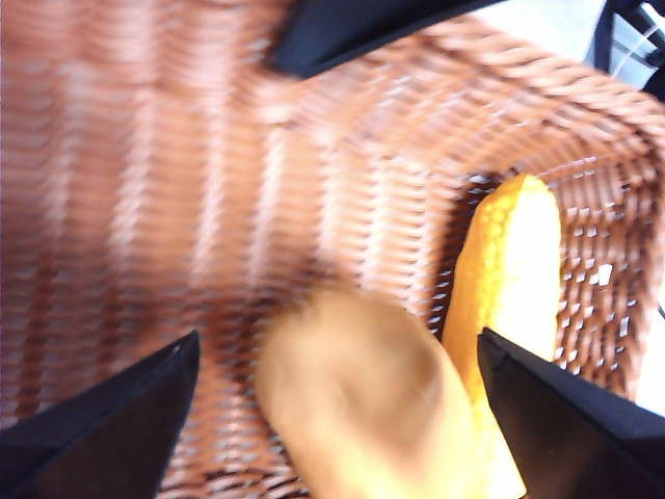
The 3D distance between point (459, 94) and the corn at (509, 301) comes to 8.4cm.
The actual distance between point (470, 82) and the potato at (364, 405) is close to 11.3cm.
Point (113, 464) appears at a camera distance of 8.8cm.
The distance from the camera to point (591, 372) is 21.4cm.
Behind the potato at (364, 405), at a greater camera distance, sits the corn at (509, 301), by 5.0cm.
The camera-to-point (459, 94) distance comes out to 16.9cm.
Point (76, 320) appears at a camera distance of 15.0cm.
